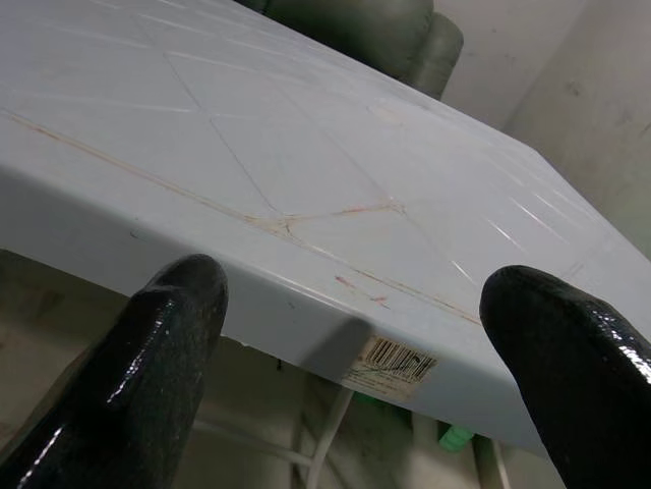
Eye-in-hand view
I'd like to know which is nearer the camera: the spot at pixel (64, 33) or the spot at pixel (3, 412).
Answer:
The spot at pixel (64, 33)
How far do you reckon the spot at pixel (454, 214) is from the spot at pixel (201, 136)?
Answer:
7.4 in
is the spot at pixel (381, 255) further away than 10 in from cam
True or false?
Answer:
False
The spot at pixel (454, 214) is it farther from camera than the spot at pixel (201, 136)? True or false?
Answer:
True
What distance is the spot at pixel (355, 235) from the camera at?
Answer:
8.5 in
